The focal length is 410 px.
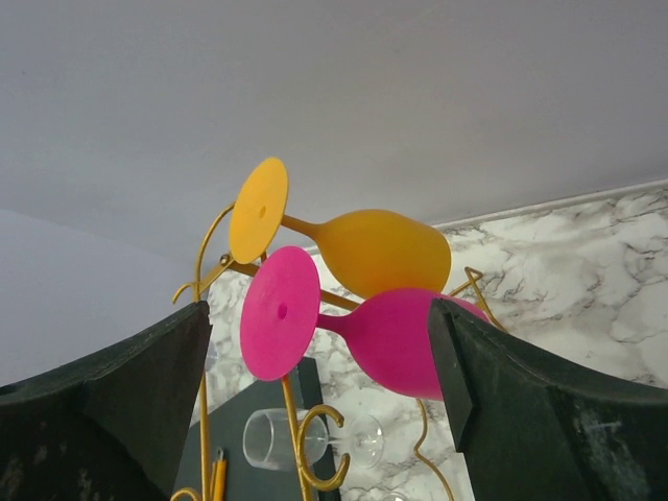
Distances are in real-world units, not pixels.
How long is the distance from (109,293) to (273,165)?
0.85 m

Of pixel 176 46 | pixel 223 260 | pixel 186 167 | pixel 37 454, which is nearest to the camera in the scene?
pixel 37 454

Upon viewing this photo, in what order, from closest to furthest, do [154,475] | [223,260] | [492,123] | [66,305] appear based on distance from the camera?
[154,475] < [223,260] < [492,123] < [66,305]

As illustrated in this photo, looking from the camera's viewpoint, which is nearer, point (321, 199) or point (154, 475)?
point (154, 475)

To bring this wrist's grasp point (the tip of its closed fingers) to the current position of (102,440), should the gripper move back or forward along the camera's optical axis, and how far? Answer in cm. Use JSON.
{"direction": "back", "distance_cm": 7.1}

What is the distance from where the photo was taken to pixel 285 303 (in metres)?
0.23

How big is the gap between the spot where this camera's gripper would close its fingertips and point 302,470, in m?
0.09

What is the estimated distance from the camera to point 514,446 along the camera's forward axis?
3.05 inches

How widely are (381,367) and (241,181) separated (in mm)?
406

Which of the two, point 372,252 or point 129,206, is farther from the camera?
point 129,206

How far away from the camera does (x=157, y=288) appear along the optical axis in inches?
40.64

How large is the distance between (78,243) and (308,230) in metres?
0.84

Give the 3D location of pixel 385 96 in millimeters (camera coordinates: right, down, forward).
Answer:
(44, -143, 372)

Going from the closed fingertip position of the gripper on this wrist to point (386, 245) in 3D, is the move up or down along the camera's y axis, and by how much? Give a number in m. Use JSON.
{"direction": "up", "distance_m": 0.025}

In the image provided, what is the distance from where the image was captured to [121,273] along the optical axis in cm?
97.9

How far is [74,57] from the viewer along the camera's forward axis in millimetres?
388

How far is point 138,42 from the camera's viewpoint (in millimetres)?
356

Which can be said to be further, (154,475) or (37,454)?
(154,475)

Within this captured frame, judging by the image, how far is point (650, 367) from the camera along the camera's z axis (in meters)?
0.37

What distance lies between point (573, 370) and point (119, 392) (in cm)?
9.1

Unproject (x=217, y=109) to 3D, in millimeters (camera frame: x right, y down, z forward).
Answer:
(-127, -154, 433)

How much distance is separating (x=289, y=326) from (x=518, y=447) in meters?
0.15

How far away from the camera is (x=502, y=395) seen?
82mm

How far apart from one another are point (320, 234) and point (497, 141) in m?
0.22

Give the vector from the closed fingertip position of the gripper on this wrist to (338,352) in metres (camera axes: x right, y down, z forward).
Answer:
(0.008, 0.140, 0.511)

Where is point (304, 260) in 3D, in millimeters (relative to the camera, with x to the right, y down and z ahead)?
(-18, 4, 222)

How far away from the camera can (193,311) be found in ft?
0.42
